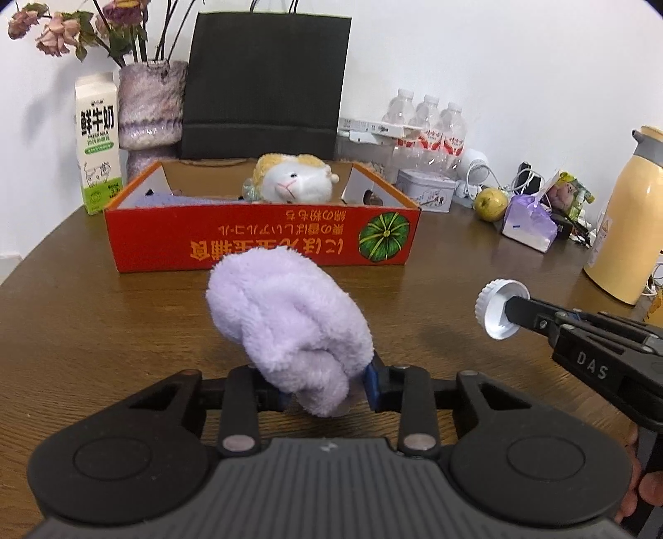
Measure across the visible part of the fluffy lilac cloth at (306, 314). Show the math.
Actual size ≈ 3.8 cm
Edges: (254, 364), (337, 285)
Size in the image = √((337 - 254)² + (364 - 285)²) = 115 px
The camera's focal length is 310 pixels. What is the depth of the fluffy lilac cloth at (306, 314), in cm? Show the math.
Distance from the camera = focal length × actual size / size in the image = 310 × 3.8 / 115 = 10.2 cm
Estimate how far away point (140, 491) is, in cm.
3.8
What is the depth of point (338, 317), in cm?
9.9
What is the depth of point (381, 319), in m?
0.26
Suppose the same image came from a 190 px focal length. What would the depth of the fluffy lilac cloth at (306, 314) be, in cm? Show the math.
Distance from the camera = focal length × actual size / size in the image = 190 × 3.8 / 115 = 6.3 cm
